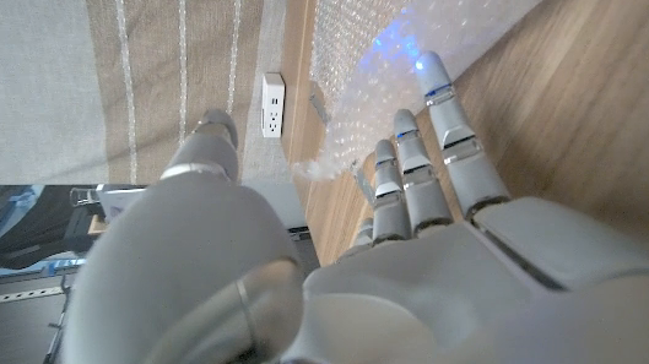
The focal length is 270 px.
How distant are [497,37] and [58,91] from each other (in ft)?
2.619

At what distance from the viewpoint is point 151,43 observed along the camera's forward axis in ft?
1.938

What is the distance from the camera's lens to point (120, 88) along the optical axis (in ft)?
2.042

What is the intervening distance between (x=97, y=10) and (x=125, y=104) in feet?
0.591

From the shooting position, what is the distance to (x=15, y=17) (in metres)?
0.507

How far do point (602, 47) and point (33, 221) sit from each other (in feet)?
7.791

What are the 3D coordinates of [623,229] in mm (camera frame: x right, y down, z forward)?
(127, 19, 112)

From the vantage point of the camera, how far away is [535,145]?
0.143m

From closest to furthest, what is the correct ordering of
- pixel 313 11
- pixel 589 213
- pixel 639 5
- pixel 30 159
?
pixel 639 5, pixel 589 213, pixel 313 11, pixel 30 159

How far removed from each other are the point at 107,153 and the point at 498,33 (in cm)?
83.5

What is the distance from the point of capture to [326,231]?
443 mm

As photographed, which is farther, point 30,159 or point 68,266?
point 68,266

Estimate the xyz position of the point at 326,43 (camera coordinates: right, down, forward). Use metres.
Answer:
(0.004, -0.180, 0.381)

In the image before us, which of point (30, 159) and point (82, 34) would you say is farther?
point (30, 159)

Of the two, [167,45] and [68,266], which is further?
[68,266]

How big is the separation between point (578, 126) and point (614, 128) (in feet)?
0.042

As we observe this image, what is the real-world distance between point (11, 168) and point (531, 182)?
96.7cm

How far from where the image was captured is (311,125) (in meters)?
0.493

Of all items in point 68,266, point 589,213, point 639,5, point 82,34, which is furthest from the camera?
point 68,266

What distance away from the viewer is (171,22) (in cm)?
58.1

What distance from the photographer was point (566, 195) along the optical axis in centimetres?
13.1

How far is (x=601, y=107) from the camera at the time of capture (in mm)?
116

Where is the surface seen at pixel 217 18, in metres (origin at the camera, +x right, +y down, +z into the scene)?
(-0.236, -0.333, 0.604)
